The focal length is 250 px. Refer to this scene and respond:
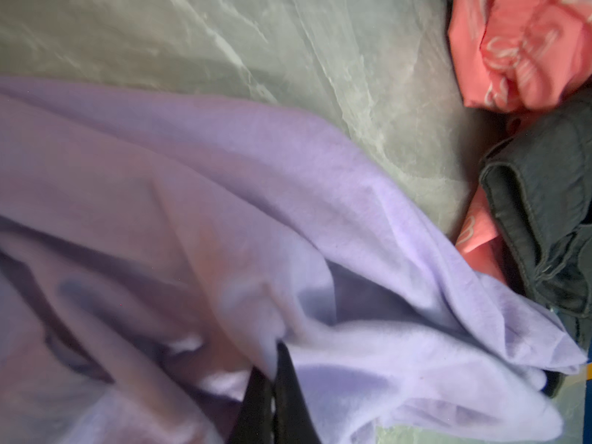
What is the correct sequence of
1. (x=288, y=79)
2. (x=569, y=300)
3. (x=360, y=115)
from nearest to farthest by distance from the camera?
(x=288, y=79) → (x=360, y=115) → (x=569, y=300)

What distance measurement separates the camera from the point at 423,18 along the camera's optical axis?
20.6 centimetres

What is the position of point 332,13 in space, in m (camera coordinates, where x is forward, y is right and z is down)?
(0.163, 0.023, -0.127)

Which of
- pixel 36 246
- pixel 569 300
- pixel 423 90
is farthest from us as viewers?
pixel 569 300

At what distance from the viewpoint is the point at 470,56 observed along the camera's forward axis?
0.214 m

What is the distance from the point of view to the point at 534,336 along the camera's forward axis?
0.198 metres

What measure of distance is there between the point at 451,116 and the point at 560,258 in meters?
0.155

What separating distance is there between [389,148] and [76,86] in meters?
0.190

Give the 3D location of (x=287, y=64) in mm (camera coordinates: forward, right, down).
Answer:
(149, -6, -89)

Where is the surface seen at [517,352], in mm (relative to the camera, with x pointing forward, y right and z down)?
(191, 154, 85)

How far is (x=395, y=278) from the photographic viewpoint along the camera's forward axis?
13.1 cm

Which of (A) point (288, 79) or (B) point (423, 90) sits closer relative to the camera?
(A) point (288, 79)

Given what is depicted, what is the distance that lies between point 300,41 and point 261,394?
0.562 feet

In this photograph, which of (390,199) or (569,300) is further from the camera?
(569,300)

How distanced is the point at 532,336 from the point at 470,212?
3.79 inches

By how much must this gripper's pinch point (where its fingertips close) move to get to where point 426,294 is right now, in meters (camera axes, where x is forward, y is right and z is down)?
(0.055, 0.083, -0.011)

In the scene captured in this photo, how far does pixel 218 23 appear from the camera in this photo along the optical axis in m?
0.128

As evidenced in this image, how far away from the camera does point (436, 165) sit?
0.225 meters

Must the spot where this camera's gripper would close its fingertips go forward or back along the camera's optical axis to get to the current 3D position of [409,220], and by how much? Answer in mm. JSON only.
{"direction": "forward", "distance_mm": 47}

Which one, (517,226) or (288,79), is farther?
(517,226)

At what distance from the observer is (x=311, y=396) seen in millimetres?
105

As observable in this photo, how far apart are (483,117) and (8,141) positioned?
0.339m

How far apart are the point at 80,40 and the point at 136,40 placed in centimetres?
2.2

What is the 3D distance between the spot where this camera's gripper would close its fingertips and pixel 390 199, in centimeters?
9.3

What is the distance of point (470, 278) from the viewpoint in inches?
6.69

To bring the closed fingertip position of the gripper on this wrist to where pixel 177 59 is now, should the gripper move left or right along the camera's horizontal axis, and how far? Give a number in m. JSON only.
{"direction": "left", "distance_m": 0.050}

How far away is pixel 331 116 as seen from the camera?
16.7cm
